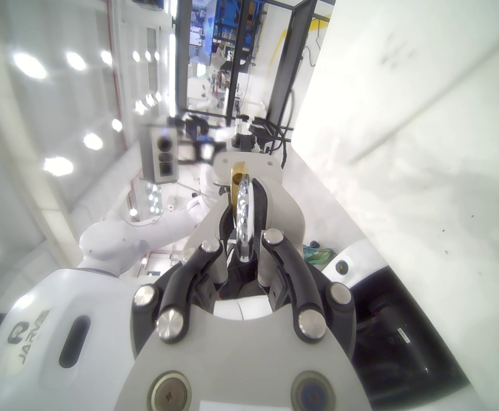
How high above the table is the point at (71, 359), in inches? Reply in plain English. Its height is 15.7 inches.
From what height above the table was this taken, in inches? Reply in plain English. It's 9.0 inches up.
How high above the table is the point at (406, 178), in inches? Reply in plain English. Its height is 0.0 inches.
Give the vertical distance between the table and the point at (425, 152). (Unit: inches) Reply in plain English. Its height is 0.0 inches.
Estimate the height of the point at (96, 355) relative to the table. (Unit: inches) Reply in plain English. Its height is 14.6 inches.
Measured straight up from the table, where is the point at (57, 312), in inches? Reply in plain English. Its height is 17.2 inches.
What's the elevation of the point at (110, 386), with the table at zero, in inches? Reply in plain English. Its height is 13.5 inches.
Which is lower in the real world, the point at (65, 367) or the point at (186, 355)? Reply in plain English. The point at (186, 355) is lower.
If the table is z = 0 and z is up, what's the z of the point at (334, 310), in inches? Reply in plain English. Its height is 7.2 inches.
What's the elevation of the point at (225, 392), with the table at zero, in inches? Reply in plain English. Its height is 8.7 inches.
